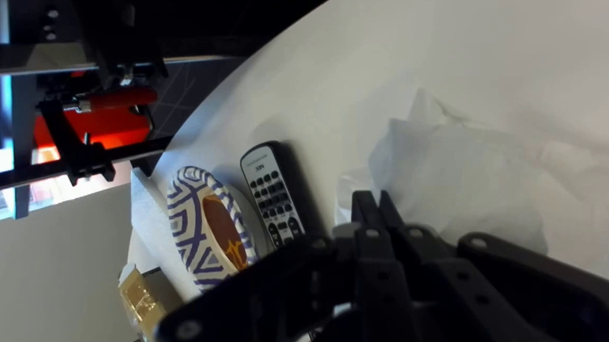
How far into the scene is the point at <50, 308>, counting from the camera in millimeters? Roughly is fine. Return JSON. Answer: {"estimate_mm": 1481}
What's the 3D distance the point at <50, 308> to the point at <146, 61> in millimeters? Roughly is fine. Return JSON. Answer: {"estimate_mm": 1628}
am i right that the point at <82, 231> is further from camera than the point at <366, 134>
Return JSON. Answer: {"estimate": true}
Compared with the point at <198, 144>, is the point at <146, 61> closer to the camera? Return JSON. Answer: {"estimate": true}
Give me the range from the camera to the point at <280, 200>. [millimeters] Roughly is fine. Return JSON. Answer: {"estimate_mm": 286}
